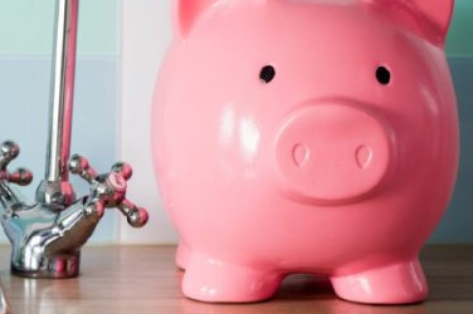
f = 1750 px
1. width check, the pig's snout vs 3.5 cm: is it wider
yes
2. Find the distance between the pink piggy bank and the camera.
98.2 cm
3. What's the camera depth reading for the pig's snout?
98.0 cm
